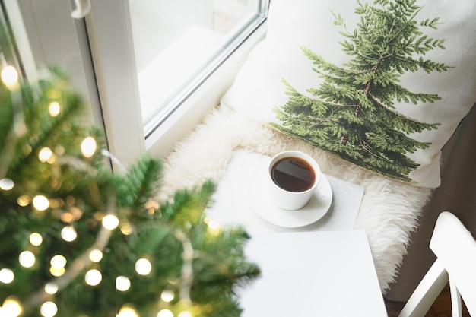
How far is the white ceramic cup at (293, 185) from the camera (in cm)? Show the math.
Opposite edges: (294, 150), (294, 210)
Actual size ≈ 9.7 cm
Size in pixels = 210 − 150 = 60 px
Focal length ≈ 440 px
Depth = focal length × actual size / size in pixels = 440 × 9.7 / 60 = 71.1 cm
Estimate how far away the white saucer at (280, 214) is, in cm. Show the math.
Opposite edges: (248, 195), (332, 195)
Actual size ≈ 14.1 cm
Size in pixels = 332 − 248 = 84 px
Depth = focal length × actual size / size in pixels = 440 × 14.1 / 84 = 73.9 cm
